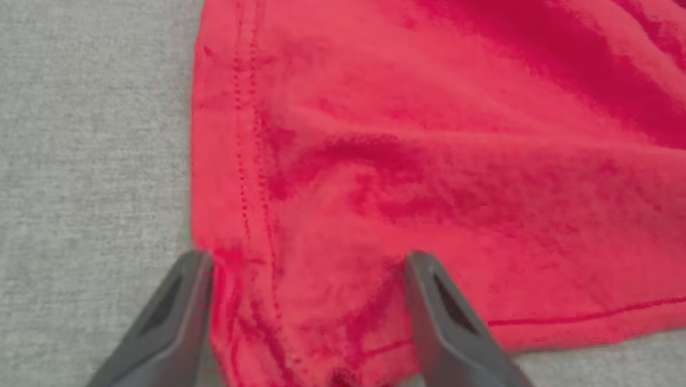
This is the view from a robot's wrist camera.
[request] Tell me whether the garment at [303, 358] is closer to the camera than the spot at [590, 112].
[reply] Yes
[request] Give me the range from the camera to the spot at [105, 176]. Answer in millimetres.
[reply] 125 mm
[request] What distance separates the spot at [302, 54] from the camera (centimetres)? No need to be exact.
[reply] 15 cm
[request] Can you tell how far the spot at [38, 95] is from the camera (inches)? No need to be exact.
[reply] 6 in
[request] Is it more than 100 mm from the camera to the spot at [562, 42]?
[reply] Yes
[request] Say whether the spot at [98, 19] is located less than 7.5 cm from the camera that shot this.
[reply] No
